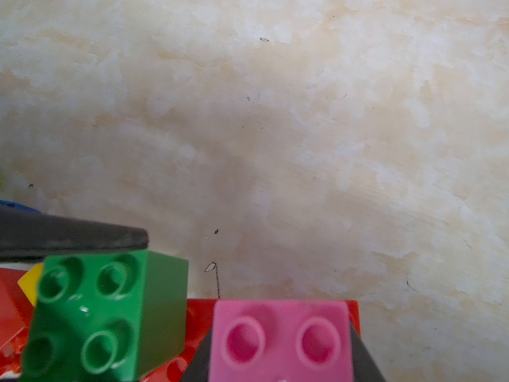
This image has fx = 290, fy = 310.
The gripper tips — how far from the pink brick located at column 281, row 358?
Something like 1.3 inches.

